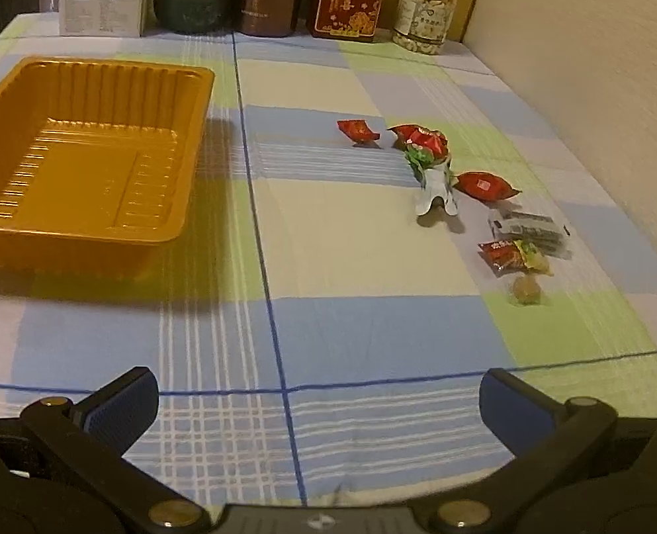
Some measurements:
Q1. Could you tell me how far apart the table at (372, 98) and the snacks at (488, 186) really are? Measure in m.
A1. About 0.23 m.

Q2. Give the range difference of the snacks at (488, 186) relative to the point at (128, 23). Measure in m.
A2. About -0.14 m.

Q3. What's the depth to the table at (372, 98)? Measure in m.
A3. About 0.63 m.

